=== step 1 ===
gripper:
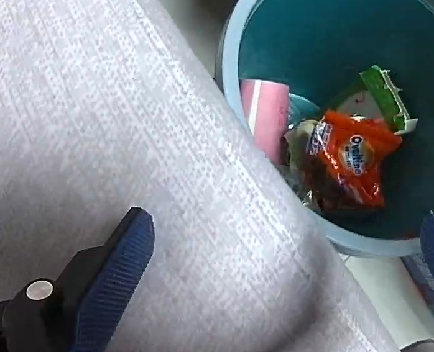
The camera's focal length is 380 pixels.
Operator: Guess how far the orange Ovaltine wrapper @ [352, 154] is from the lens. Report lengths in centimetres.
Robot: Roughly 29.9 centimetres from the viewpoint.
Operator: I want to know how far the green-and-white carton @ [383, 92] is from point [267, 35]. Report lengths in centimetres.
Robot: Somewhere around 12.5 centimetres.
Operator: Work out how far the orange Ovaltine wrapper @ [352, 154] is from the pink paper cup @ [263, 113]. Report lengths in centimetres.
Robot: They're about 10.0 centimetres apart.
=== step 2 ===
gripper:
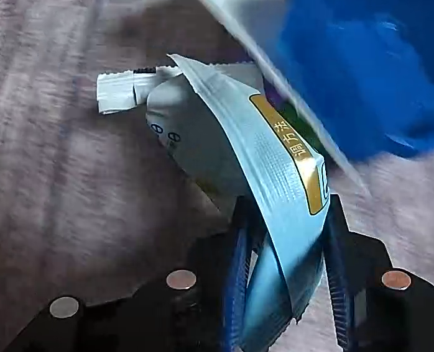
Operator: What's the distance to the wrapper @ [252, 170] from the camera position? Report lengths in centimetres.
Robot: That's 10.0 centimetres.
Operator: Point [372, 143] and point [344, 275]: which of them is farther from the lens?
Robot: Point [372, 143] is the farther one.
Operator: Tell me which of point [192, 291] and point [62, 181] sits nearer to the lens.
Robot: Should be point [192, 291].
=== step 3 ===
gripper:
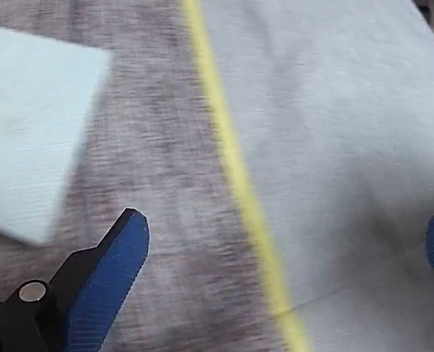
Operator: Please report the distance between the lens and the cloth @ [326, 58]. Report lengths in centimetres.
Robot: 27.0 centimetres or so.
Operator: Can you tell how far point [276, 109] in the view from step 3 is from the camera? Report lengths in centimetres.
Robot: Roughly 24.3 centimetres from the viewpoint.
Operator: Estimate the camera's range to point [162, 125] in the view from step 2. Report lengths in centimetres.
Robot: Roughly 13.2 centimetres.
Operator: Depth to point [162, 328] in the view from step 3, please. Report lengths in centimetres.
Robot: I'd estimate 17.5 centimetres.
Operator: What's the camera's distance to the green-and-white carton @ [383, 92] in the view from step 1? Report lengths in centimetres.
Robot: 33.3 centimetres or so.
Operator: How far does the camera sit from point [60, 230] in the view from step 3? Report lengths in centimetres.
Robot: It's about 18.3 centimetres away.
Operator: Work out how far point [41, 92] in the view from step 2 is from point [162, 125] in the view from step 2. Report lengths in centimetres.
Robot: Somewhere around 8.6 centimetres.
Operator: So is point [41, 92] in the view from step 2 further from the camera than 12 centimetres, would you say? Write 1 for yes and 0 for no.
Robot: 1
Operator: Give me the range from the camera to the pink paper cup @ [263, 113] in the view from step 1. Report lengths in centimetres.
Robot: Estimated at 36.1 centimetres.
